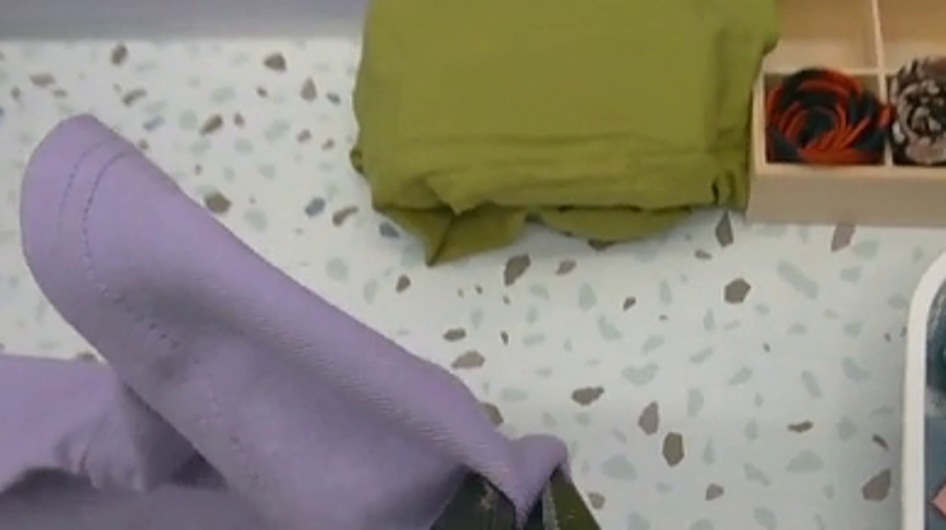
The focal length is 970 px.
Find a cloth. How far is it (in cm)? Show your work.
Pixel: (561, 74)
Edge pixels: (356, 110), (761, 60)
Apparent size = √((761 − 356)² + (110 − 60)²) = 408 px
Actual size ≈ 25.1 cm
Depth = focal length × actual size / apparent size = 970 × 25.1 / 408 = 59.7 cm
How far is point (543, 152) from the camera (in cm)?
55.9
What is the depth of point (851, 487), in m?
0.54
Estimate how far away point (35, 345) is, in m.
0.63
